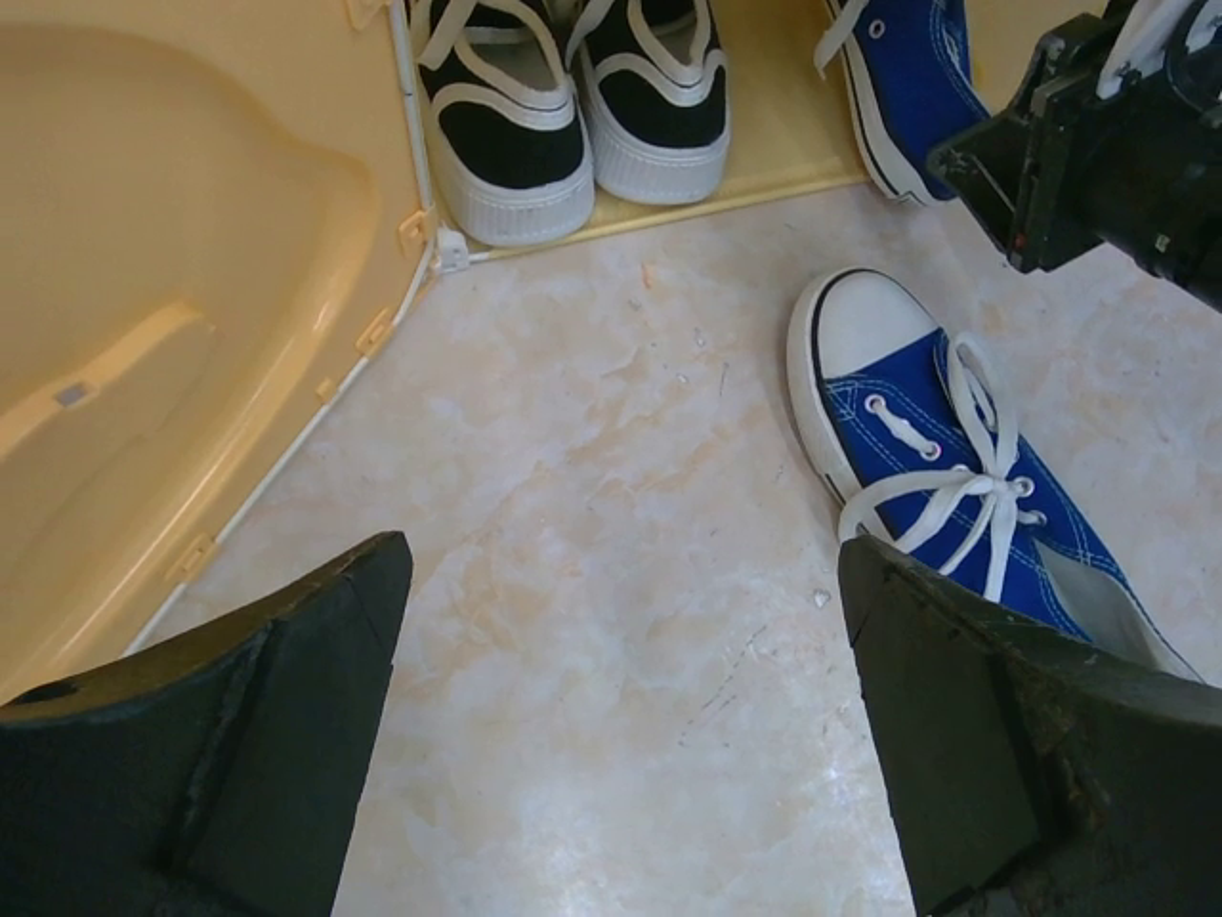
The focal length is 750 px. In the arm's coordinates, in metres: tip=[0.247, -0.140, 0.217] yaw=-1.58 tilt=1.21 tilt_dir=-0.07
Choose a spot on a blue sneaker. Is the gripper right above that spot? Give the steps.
Blue sneaker: at (905, 415)
Where the gripper would land: (569, 646)
Offset right in the picture ≈ 0.156 m
Offset up in the picture ≈ 0.105 m
Picture right, in the arm's axes = (cos(yaw), sin(yaw)) = (cos(-1.58), sin(-1.58)) = (-0.009, -1.000)
Picture up, in the arm's axes = (-sin(yaw), cos(yaw)) = (1.000, -0.009)
Move = offset right × picture right + offset up × picture up = 0.156 × (-0.009, -1.000) + 0.105 × (1.000, -0.009) = (0.104, -0.157) m
Target = tip + move = (0.247, -0.140) + (0.104, -0.157) = (0.351, -0.297) m
Length of the move = √(0.104² + (-0.157)²) = 0.188 m
Lined up (within 0.02 m)? 0.188 ≥ 0.02, so no
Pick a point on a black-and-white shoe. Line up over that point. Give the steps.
Black-and-white shoe: at (503, 119)
Where the gripper would land: (569, 646)
Offset right in the picture ≈ -0.039 m
Offset up in the picture ≈ 0.214 m
Picture right, in the arm's axes = (cos(yaw), sin(yaw)) = (cos(-1.58), sin(-1.58)) = (-0.009, -1.000)
Picture up, in the arm's axes = (-sin(yaw), cos(yaw)) = (1.000, -0.009)
Move = offset right × picture right + offset up × picture up = -0.039 × (-0.009, -1.000) + 0.214 × (1.000, -0.009) = (0.214, 0.037) m
Target = tip + move = (0.247, -0.140) + (0.214, 0.037) = (0.461, -0.103) m
Length of the move = √(0.214² + 0.037²) = 0.217 m
Already lined up (within 0.02 m)? 0.217 ≥ 0.02, so no
